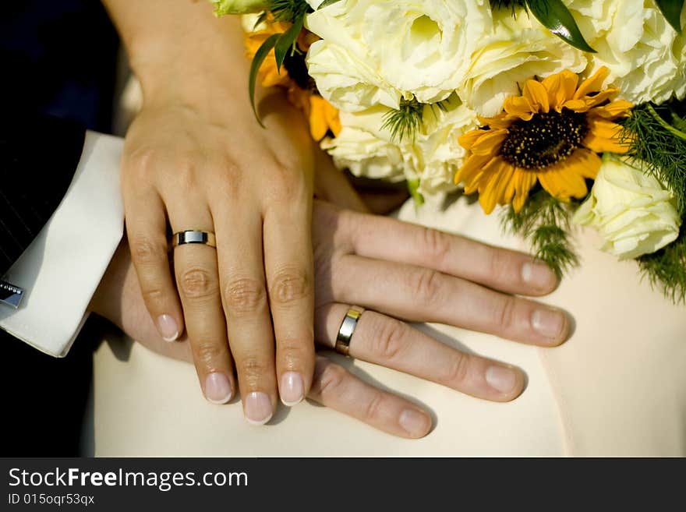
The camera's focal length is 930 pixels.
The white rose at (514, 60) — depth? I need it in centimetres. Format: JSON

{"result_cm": 33.9}

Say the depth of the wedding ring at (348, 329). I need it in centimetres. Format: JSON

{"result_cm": 41.6}

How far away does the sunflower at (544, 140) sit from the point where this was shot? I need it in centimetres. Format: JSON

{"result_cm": 37.8}

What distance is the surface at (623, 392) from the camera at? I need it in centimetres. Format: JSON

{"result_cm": 39.0}

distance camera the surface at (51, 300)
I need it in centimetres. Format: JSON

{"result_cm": 40.4}

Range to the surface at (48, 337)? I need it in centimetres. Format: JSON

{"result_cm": 40.2}

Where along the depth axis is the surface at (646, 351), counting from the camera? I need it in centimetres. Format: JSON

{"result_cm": 39.5}

